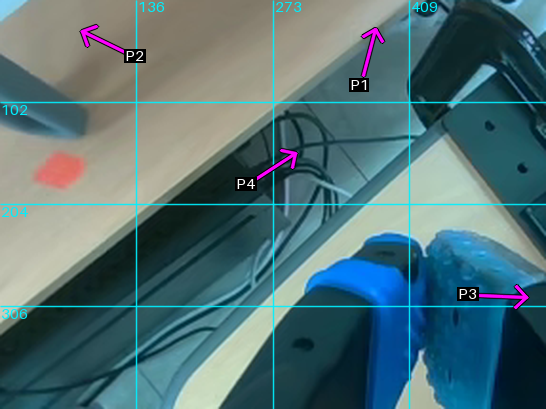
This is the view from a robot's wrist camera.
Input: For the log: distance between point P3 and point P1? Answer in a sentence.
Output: Going straight from point P3 to point P1 covers 14.1 inches.
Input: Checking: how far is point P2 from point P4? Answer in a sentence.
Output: The segment joining point P2 and point P4 has a length of 22.5 inches.
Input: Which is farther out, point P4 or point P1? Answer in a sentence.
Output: Of point P4 and point P1, the more distant from the viewpoint is point P4.
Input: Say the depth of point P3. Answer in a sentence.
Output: Point P3 has a depth from the camera of 3.9 inches.
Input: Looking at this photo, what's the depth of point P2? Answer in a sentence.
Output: Point P2 lies at roughly 17.6 inches from the camera.
